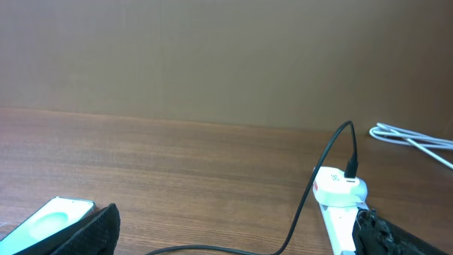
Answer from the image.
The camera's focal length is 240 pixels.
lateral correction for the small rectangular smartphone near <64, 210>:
Left
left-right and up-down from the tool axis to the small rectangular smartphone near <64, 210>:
23.8 centimeters left / 16.4 centimeters down
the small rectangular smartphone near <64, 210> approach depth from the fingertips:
18.0 centimeters
